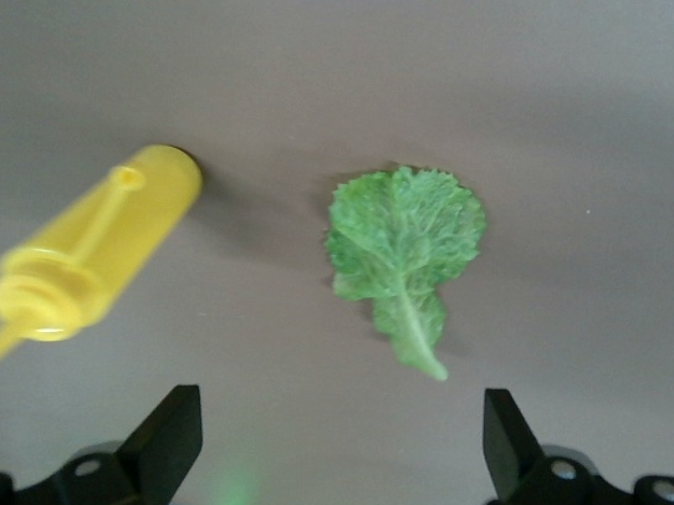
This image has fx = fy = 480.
Moving the yellow squeeze bottle at (56,284) so it sits at the leaf at (407,228): farther from the camera, or closer to the camera?
Farther
Gripper fixed: must the leaf at (407,228) move left to align with it? Return a boolean.
True
gripper left or right of the yellow squeeze bottle at (56,284)?
Right
